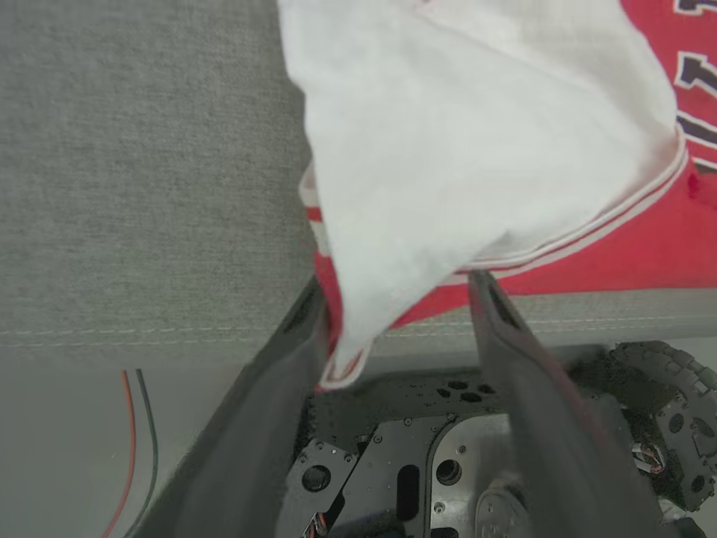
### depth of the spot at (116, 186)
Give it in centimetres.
That's 11.3 centimetres.

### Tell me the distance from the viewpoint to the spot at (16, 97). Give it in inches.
I'd say 4.1 inches.

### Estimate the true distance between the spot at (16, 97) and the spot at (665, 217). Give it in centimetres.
They're about 22.4 centimetres apart.

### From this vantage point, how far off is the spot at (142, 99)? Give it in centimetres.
Depth: 10.8 centimetres.

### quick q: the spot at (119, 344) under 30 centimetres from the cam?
yes

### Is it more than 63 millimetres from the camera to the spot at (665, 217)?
yes

